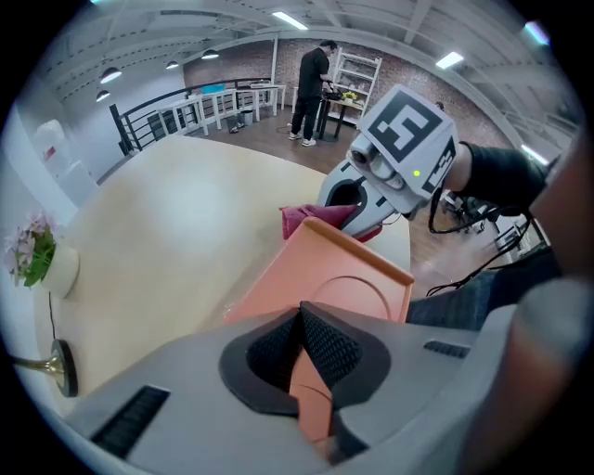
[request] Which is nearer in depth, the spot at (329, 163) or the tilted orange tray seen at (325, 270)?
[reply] the tilted orange tray seen at (325, 270)
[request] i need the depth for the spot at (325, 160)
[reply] 196.5cm
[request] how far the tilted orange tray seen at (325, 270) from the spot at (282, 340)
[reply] 7.4cm
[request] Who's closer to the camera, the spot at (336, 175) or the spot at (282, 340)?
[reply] the spot at (282, 340)
